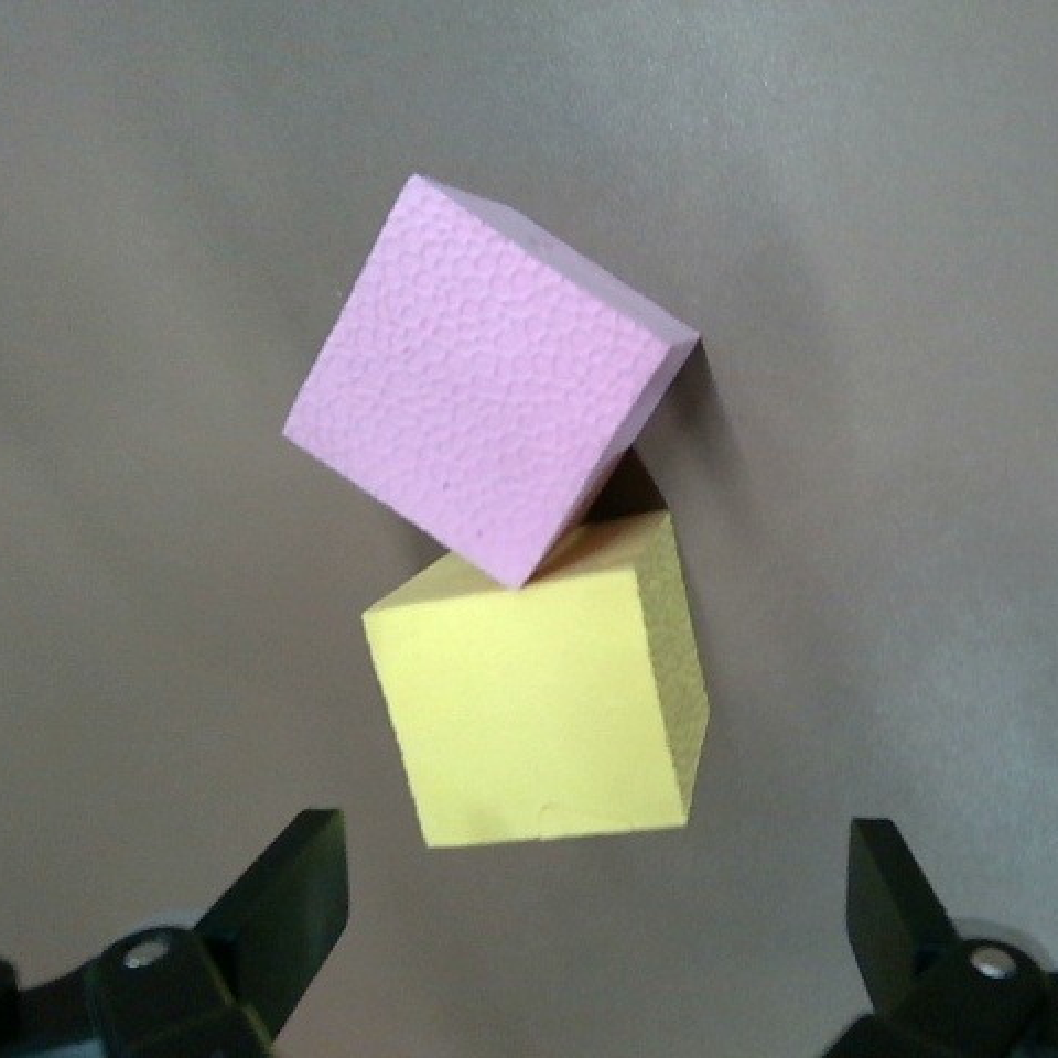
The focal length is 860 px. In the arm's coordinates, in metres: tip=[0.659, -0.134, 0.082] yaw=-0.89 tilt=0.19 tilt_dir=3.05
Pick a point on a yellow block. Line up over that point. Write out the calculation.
Yellow block: at (549, 710)
Where the gripper would land: (620, 796)
Error right in the picture ≈ -0.015 m
Error up in the picture ≈ 0.020 m
Picture right, in the arm's axes = (cos(yaw), sin(yaw)) = (cos(-0.89), sin(-0.89)) = (0.629, -0.777)
Picture up, in the arm's axes = (-sin(yaw), cos(yaw)) = (0.777, 0.629)
Move = error right × picture right + error up × picture up = -0.015 × (0.629, -0.777) + 0.020 × (0.777, 0.629) = (0.006, 0.024) m
Goal = tip + move = (0.659, -0.134) + (0.006, 0.024) = (0.665, -0.110) m
Length of the move = √(0.006² + 0.024²) = 0.025 m
Already lined up (within 0.02 m)? 0.025 ≥ 0.02, so no
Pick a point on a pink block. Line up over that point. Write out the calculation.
Pink block: at (492, 369)
Where the gripper would land: (620, 796)
Error right in the picture ≈ -0.021 m
Error up in the picture ≈ 0.093 m
Picture right, in the arm's axes = (cos(yaw), sin(yaw)) = (cos(-0.89), sin(-0.89)) = (0.629, -0.777)
Picture up, in the arm's axes = (-sin(yaw), cos(yaw)) = (0.777, 0.629)
Move = error right × picture right + error up × picture up = -0.021 × (0.629, -0.777) + 0.093 × (0.777, 0.629) = (0.059, 0.075) m
Goal = tip + move = (0.659, -0.134) + (0.059, 0.075) = (0.718, -0.059) m
Length of the move = √(0.059² + 0.075²) = 0.095 m
Already lined up (within 0.02 m)? 0.095 ≥ 0.02, so no
